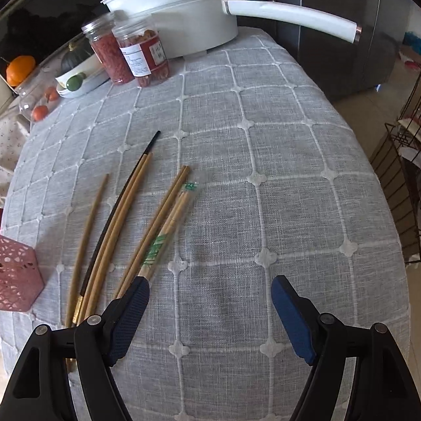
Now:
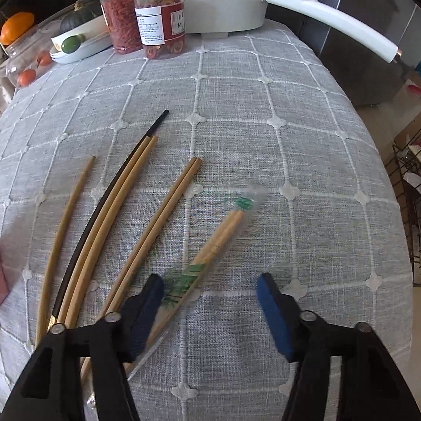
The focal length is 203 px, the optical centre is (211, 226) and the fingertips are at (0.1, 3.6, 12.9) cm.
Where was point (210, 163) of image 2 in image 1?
[192, 167]
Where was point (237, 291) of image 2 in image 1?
[216, 261]
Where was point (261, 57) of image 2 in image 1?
[235, 68]
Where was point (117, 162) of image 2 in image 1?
[125, 176]
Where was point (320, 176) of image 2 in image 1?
[286, 162]
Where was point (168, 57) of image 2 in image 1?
[157, 83]
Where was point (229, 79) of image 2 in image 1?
[207, 95]
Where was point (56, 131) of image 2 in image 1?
[75, 157]
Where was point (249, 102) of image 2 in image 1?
[223, 112]
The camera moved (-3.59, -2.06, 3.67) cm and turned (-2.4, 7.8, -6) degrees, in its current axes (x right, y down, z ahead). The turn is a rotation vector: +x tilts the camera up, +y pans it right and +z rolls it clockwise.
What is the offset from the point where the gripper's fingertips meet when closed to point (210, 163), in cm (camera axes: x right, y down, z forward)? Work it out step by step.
In image 1: (192, 167)
Lens distortion: small
Corrected for the turn = (192, 167) rotated by (2.4, -7.8, 6) degrees = (170, 153)
Shift in x = 170 - 210 = -40 px
Pixels from centre = 170 - 211 = -41 px
Depth = (focal length · move right - pixels from centre · move ahead) / shift = (203 · (-3.59) - (-41) · 3.67) / (-40) = (-728.77 - (-150.47)) / (-40) = -578.3 / (-40) = 14.5 cm
Right of the camera ≈ 0.0 cm
Down from the camera ≈ -4.7 cm
Offset = (right, down, depth) - fingertips = (0.0, -4.7, 14.5) - (0.1, 3.6, 12.9) = (-0.1, -8.3, 1.6) cm
Between the fingers? no
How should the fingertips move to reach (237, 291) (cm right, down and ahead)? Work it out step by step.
In image 1: (216, 261)
Lens distortion: small
Corrected for the turn = (216, 261) rotated by (2.4, -7.8, 6) degrees = (185, 251)
Shift in x = 185 - 237 = -52 px
Pixels from centre = 185 - 211 = -26 px
Depth = (focal length · move right - pixels from centre · move ahead) / shift = (203 · (-3.59) - (-26) · 3.67) / (-52) = (-728.77 - (-95.42)) / (-52) = -633.35 / (-52) = 12.2 cm
Right of the camera ≈ 1.7 cm
Down from the camera ≈ 4.1 cm
Offset = (right, down, depth) - fingertips = (1.7, 4.1, 12.2) - (0.1, 3.6, 12.9) = (1.6, 0.5, -0.7) cm
Between the fingers? yes
